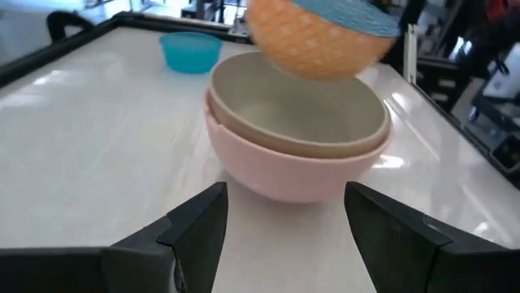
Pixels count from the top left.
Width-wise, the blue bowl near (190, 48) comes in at 0.103 metres.
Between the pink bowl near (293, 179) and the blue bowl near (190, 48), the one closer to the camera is the pink bowl.
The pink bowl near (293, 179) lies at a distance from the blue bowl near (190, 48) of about 0.386 metres.
